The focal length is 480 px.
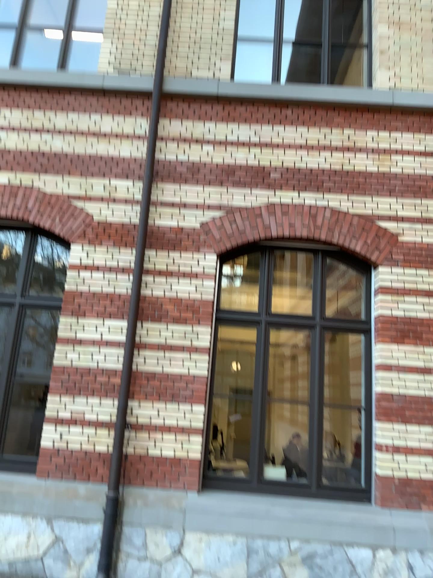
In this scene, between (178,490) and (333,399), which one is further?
(333,399)

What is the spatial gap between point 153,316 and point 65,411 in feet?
4.13

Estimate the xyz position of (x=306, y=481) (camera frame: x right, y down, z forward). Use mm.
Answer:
(891, 1937, 4680)

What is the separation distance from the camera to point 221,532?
170 inches

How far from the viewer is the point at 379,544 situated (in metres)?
4.30

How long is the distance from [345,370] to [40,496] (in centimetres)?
321

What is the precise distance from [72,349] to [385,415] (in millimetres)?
3168

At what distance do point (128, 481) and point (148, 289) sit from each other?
6.09 feet

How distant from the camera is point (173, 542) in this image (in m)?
4.30

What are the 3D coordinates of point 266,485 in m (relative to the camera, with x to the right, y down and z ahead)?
(0.49, 1.96, 4.63)

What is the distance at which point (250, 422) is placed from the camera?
16.1 feet

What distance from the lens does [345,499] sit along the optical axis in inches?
178

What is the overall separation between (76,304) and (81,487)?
1756 mm

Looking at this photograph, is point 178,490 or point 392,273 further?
point 392,273

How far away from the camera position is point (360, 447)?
4.77m

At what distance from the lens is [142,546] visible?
428cm

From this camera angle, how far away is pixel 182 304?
4902mm

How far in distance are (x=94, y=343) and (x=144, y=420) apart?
0.91 metres

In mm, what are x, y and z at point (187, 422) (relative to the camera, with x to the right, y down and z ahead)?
(-278, 1358, 4664)

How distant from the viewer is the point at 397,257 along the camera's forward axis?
494 cm
